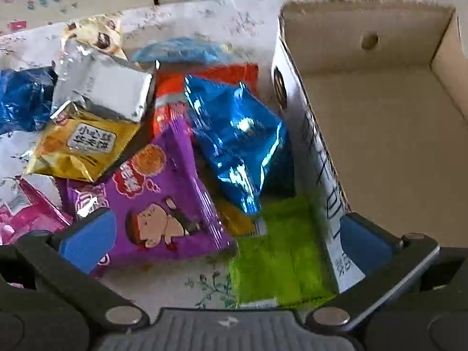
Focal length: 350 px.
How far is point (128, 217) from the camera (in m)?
0.202
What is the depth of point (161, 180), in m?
0.213
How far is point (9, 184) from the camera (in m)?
0.259
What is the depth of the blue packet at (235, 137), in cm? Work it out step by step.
Actual span ≈ 5.2 cm
Opposite edges: (203, 153), (278, 117)
Span in pixels = √((278 − 203)² + (153 − 117)²) = 83 px
Distance = focal length × actual span / span in pixels = 350 × 5.2 / 83 = 21.9 cm
